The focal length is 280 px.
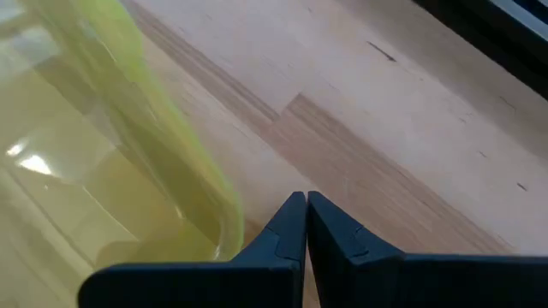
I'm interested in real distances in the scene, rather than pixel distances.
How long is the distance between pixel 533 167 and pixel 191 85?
144 mm

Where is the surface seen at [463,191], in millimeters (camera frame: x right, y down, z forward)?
(73, 14, 110)

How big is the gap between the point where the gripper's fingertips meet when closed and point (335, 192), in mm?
12

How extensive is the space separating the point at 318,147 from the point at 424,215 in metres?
0.049

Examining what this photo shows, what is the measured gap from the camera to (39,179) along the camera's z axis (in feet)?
0.359

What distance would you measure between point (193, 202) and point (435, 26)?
5.03 inches

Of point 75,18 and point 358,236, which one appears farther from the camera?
point 75,18

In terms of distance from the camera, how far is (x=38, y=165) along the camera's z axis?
0.110m

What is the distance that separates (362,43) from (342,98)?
27 millimetres

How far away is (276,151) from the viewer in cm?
11.2

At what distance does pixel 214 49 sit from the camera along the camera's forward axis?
11.9 cm

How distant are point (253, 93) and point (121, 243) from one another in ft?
0.257

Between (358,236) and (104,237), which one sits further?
(104,237)

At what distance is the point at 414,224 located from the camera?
107mm

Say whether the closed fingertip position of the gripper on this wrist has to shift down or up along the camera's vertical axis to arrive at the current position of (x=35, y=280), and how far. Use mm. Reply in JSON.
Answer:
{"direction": "down", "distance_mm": 29}

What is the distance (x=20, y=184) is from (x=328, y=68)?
132 mm

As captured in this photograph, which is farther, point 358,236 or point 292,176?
point 292,176

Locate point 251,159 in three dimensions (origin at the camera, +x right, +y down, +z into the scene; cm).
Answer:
(-1.1, 0.2, 11.1)

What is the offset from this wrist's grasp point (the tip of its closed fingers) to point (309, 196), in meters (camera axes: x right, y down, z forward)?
(0.000, -0.003, -0.008)

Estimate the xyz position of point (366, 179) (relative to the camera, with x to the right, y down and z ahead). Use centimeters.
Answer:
(3.4, 1.0, 11.0)

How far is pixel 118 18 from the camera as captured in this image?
0.398 feet

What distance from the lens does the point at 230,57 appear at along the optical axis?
0.389ft

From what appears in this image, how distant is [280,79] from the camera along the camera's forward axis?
4.61 inches

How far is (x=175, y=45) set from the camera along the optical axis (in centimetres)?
12.0

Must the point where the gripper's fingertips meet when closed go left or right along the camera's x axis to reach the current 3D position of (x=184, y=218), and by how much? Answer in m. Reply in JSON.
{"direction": "left", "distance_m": 0.047}
